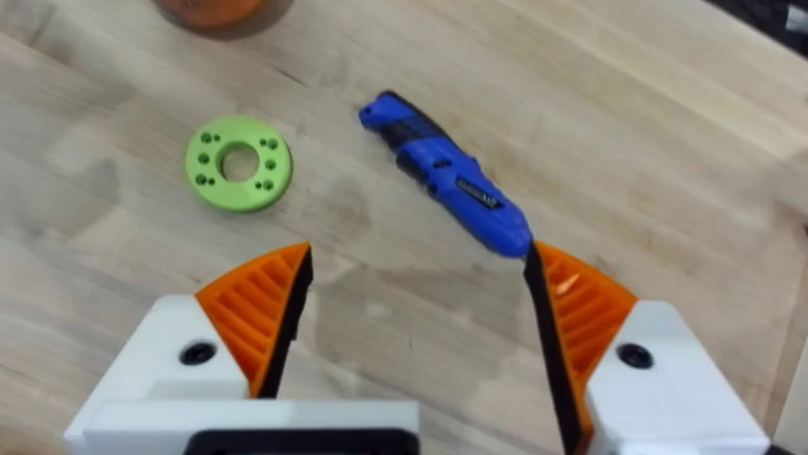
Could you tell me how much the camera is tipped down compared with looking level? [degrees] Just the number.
80
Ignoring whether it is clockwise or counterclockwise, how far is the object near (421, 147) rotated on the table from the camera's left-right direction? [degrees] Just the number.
44
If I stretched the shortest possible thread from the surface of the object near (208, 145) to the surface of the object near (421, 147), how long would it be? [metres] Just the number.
0.07
